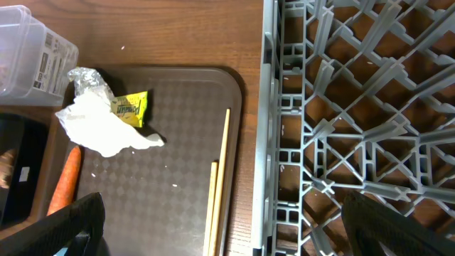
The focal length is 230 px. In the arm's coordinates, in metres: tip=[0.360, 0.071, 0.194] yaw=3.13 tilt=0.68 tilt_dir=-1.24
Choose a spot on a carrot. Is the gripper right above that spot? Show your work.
Carrot: pixel (64, 193)
Going straight down, the gripper lands at: (258, 193)
Gap right in the image: about -0.299 m
Gap up in the image: about -0.012 m
Image right, in the arm's axes = (cos(yaw), sin(yaw)) = (cos(3.13), sin(3.13)) = (-1.000, 0.012)
Image up, in the arm's axes = (-sin(yaw), cos(yaw)) = (-0.012, -1.000)
Move = gap right * image right + gap up * image up = -0.299 * (-1.000, 0.012) + (-0.012) * (-0.012, -1.000) = (0.299, 0.008) m
New position = tip + move = (0.360, 0.071) + (0.299, 0.008) = (0.659, 0.079) m
Length of the move = sqrt(0.299^2 + 0.008^2) = 0.299 m
Lined up (within 0.02 m)? 0.299 >= 0.02, so no
